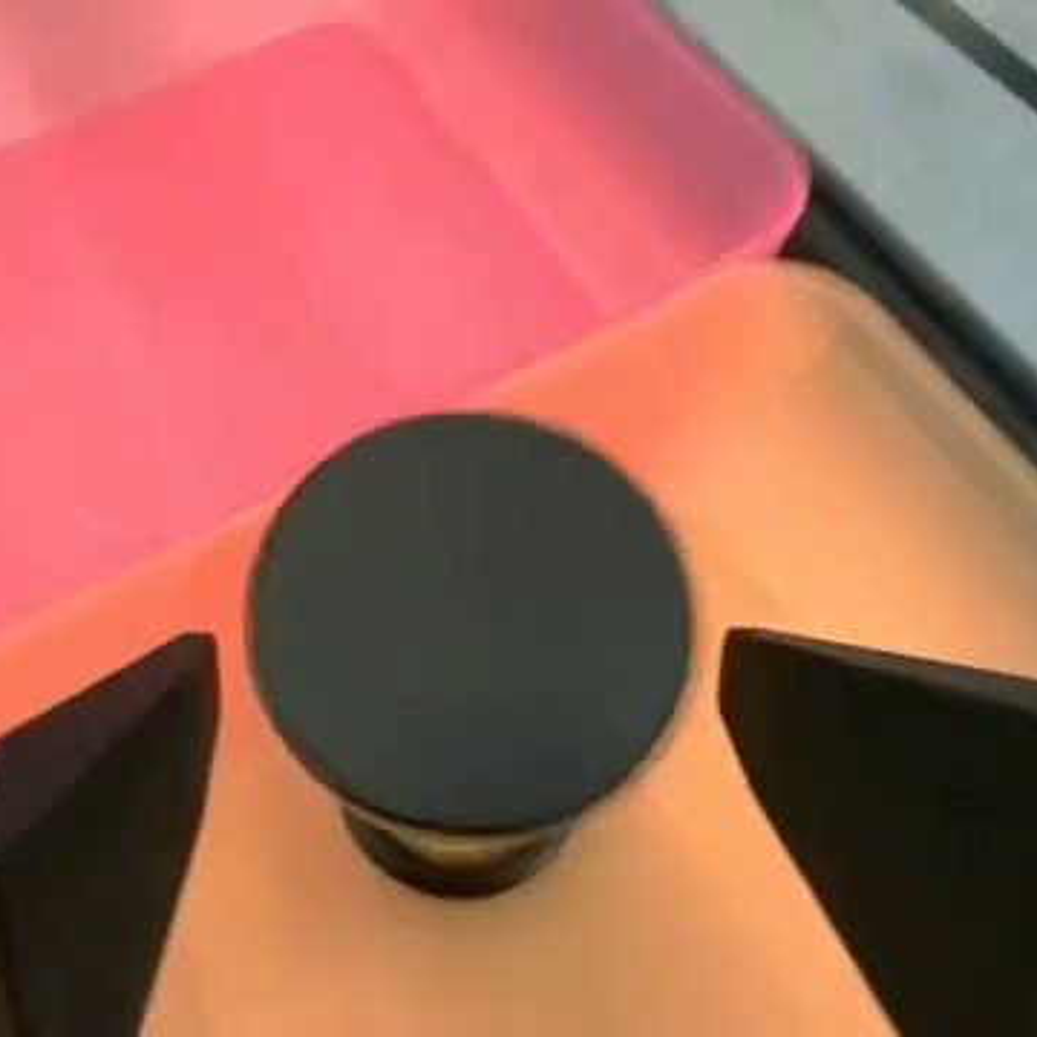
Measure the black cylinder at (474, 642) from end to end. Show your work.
True size ≈ 4.6 cm
Endpoints: (311, 471), (615, 790)
Size in the image = sqrt((615 - 311)^2 + (790 - 471)^2) = 441 px
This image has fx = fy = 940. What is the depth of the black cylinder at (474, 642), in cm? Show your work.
Depth = focal length * true size / size in the image = 940 * 4.6 / 441 = 9.8 cm
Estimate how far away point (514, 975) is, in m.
0.17
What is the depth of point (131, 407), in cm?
22.7
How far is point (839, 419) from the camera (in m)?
0.17
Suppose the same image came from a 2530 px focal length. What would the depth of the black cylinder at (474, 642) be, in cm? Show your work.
Depth = focal length * true size / size in the image = 2530 * 4.6 / 441 = 26.4 cm
